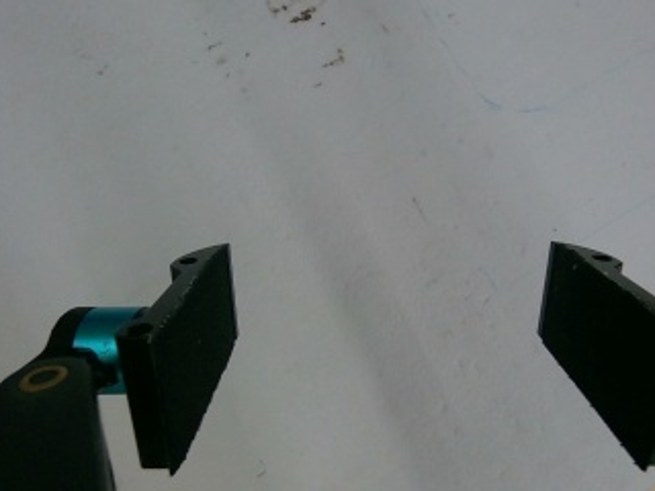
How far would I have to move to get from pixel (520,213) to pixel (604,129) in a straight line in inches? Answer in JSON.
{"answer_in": 2.7}
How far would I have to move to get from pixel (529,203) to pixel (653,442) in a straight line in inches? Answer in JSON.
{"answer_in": 7.3}
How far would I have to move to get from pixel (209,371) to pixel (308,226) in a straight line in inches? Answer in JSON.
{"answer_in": 6.2}
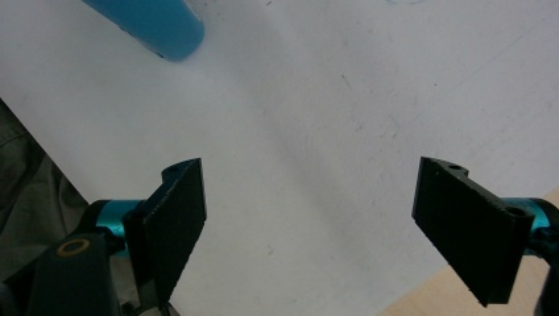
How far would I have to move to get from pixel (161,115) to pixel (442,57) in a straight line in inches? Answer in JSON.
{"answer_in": 9.3}
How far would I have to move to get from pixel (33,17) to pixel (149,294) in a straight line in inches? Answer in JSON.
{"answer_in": 11.0}
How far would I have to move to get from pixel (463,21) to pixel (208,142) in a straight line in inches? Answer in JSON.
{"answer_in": 9.1}
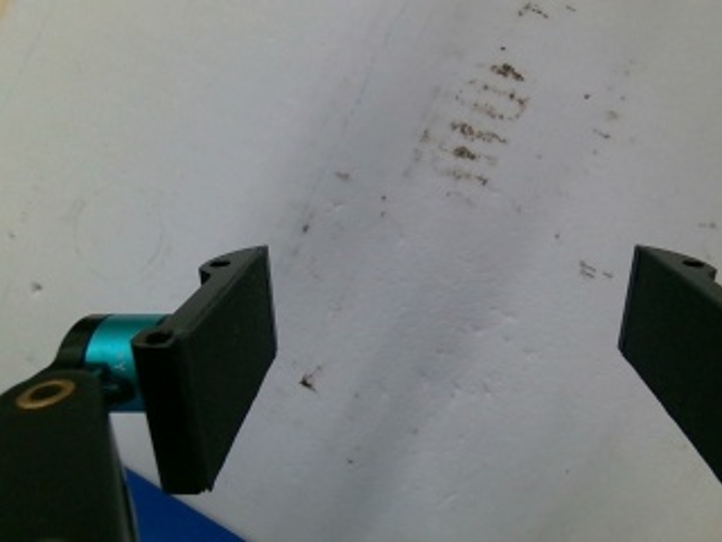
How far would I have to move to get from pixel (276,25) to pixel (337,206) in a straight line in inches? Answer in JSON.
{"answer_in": 4.0}
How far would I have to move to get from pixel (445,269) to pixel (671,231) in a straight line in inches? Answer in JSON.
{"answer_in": 4.2}
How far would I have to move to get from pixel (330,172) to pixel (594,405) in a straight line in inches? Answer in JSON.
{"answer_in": 6.6}
